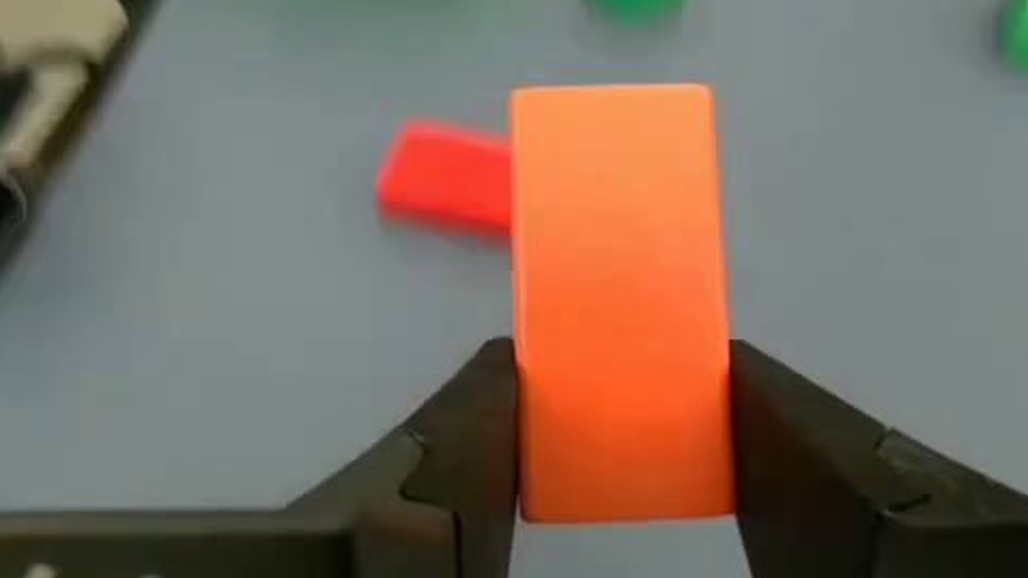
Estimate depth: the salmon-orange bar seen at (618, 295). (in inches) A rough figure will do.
Roughly 4 in from the viewpoint.
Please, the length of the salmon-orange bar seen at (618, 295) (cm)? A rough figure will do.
My estimate is 6 cm.
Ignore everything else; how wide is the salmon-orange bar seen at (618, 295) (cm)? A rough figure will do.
Just about 3 cm.
